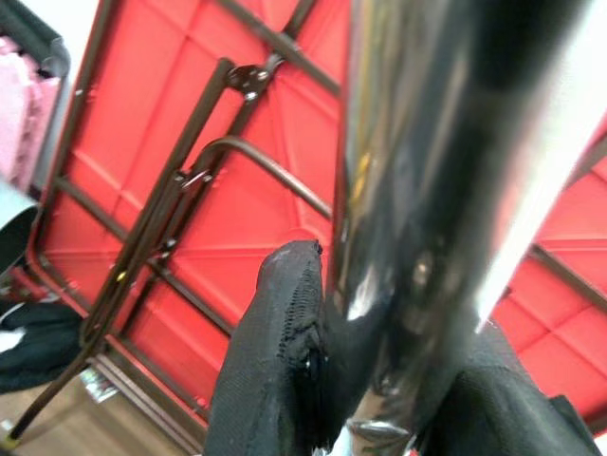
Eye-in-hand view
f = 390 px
Has point (596, 304) got more than 60 centimeters of space between it and the camera? Reply YES or NO.
=> NO
Can you tell me which is farther away, point (403, 243) or point (596, 265)?
=> Point (596, 265)
Point (203, 148) to point (264, 98), how far? Round it.
=> 9 centimeters
Is point (264, 98) farther from the camera than point (137, 89), or is it the other way around?
=> Point (137, 89)
How much is the distance from point (596, 304) to point (403, 243)? Round it.
=> 45 centimeters
At what distance from the camera does point (203, 148) appear? Round it.
=> 46 centimeters
what's the real distance point (137, 89) to point (583, 368)
Round it.
=> 64 centimeters
